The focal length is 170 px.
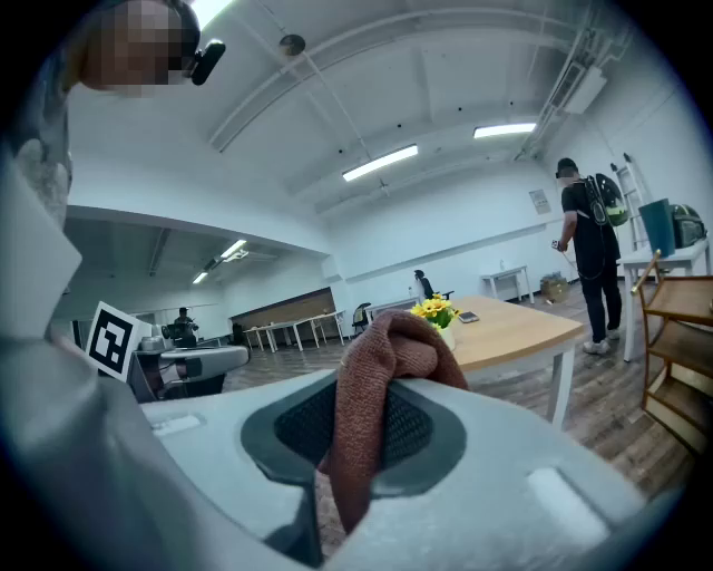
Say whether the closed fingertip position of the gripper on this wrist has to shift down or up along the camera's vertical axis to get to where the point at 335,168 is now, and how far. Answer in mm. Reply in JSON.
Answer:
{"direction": "up", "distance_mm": 2153}

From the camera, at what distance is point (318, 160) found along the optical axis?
255.7 cm

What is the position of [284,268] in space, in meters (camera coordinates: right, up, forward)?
(-2.210, 0.538, 4.777)

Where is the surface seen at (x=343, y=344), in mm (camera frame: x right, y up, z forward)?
(-331, -1298, 3645)

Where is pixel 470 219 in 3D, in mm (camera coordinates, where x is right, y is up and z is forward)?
(2391, 1430, 3056)

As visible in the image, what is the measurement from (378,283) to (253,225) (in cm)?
280.8

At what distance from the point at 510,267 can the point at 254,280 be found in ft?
23.658

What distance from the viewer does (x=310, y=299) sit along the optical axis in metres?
4.544

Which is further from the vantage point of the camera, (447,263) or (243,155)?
(447,263)

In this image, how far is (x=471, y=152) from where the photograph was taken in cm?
249.0

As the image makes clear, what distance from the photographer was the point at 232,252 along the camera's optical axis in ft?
11.975

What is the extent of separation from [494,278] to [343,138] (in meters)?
3.576

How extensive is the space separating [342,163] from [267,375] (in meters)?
4.002

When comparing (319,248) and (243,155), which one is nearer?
(243,155)

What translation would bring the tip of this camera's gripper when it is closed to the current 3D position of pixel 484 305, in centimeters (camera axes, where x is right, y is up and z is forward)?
(80.3, -6.6, 81.2)

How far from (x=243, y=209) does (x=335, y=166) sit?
1740mm

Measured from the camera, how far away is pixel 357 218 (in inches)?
154.12

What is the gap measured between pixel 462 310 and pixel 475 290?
2.892 m

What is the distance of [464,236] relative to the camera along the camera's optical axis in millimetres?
3153

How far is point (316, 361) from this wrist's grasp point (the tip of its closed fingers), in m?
3.138

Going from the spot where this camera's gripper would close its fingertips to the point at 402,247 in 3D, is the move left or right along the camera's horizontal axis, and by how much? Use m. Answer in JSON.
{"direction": "right", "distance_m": 0.996}

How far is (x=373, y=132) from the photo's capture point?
218.3 centimetres

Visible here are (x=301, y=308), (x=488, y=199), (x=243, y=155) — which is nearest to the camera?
(x=243, y=155)

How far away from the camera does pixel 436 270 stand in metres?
3.460

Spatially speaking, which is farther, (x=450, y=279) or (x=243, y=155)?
(x=450, y=279)

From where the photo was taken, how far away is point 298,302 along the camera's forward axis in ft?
15.358

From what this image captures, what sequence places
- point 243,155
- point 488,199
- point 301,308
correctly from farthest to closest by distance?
1. point 301,308
2. point 488,199
3. point 243,155
